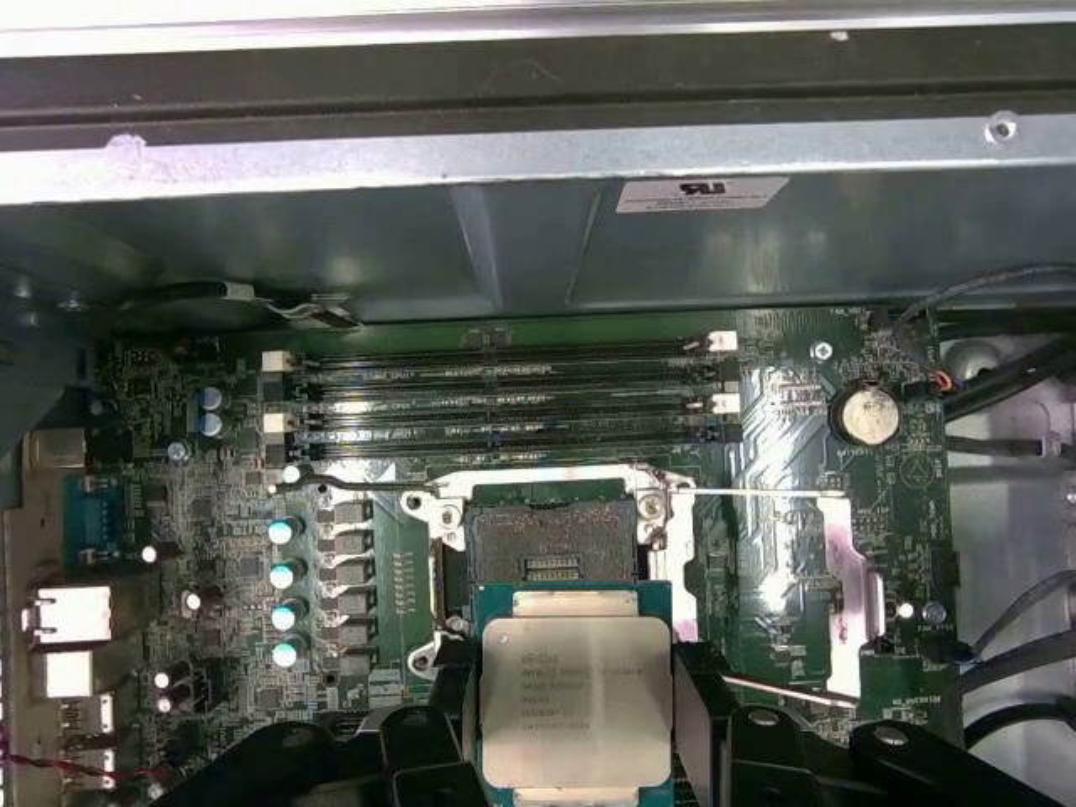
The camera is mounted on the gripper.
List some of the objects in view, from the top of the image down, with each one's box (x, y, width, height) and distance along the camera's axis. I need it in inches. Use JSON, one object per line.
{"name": "black cable", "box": [893, 264, 183, 109], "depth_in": 9.4}
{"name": "green computer motherboard", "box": [66, 308, 891, 467], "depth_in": 9.3}
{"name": "black cable", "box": [943, 336, 133, 86], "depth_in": 9.7}
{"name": "cylindrical capacitor", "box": [197, 385, 32, 27], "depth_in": 9.0}
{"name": "cylindrical capacitor", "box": [198, 412, 29, 27], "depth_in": 9.0}
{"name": "black cable", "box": [945, 435, 99, 22], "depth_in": 10.0}
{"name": "metal CPU socket bracket", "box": [400, 464, 298, 177], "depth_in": 9.1}
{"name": "cylindrical capacitor", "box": [267, 516, 37, 30], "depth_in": 8.9}
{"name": "cylindrical capacitor", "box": [140, 541, 43, 24], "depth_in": 8.9}
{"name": "cylindrical capacitor", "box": [269, 558, 39, 32], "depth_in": 8.9}
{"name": "cylindrical capacitor", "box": [183, 583, 41, 29], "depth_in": 8.7}
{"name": "cylindrical capacitor", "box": [271, 599, 37, 31], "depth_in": 8.9}
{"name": "black cable", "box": [948, 630, 128, 66], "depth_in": 7.3}
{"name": "cylindrical capacitor", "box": [272, 634, 36, 35], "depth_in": 8.9}
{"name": "cylindrical capacitor", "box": [153, 659, 40, 32], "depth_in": 8.9}
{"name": "cylindrical capacitor", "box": [156, 683, 37, 32], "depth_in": 8.8}
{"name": "black cable", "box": [963, 698, 113, 52], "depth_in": 9.4}

